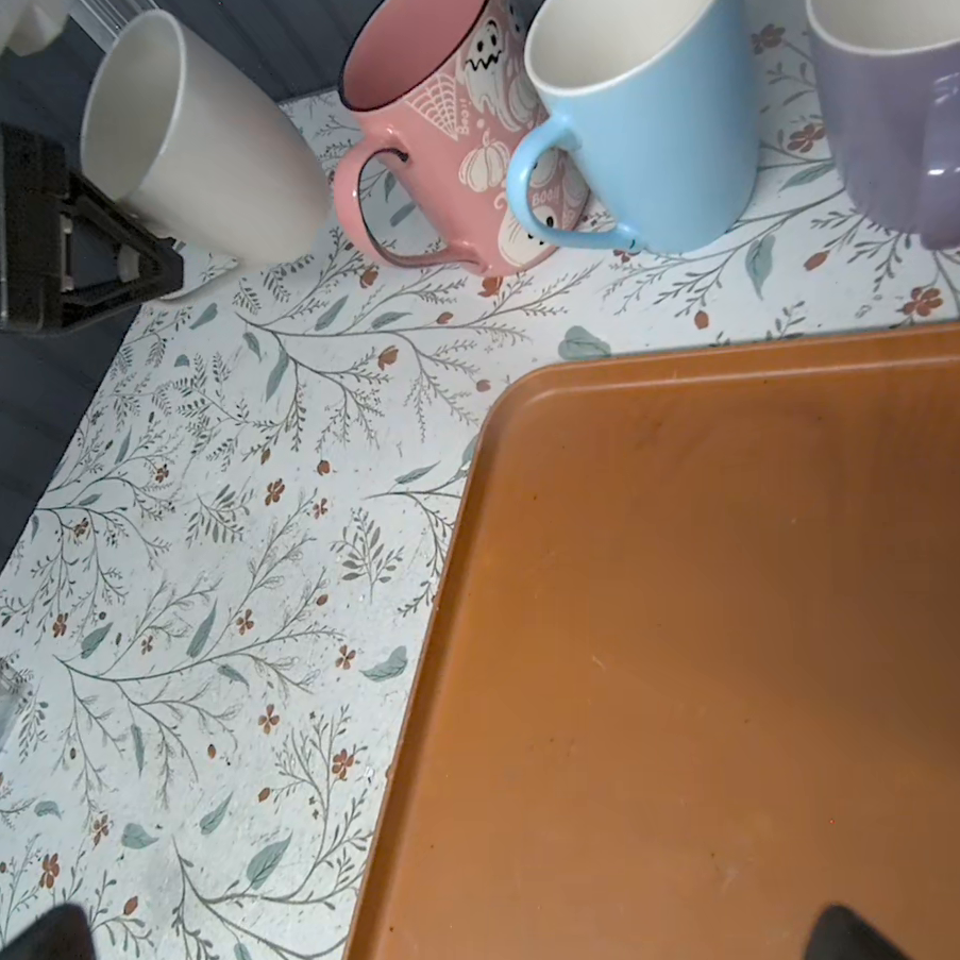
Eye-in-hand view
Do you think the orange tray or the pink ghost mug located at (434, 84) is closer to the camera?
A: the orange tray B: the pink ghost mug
A
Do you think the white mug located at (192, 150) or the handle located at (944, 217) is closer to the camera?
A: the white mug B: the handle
B
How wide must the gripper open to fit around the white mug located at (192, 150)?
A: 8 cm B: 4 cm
A
